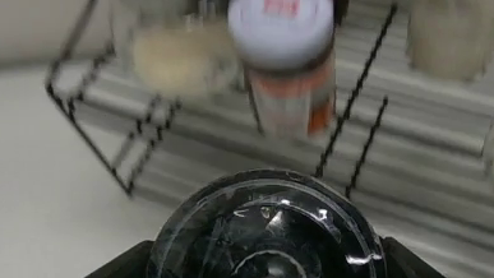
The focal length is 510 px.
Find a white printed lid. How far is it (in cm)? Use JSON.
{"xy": [280, 12], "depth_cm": 29.0}
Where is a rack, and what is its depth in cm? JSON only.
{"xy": [400, 149], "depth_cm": 51.1}
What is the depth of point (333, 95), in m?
0.35
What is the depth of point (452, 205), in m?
0.47
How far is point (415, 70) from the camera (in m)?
0.38
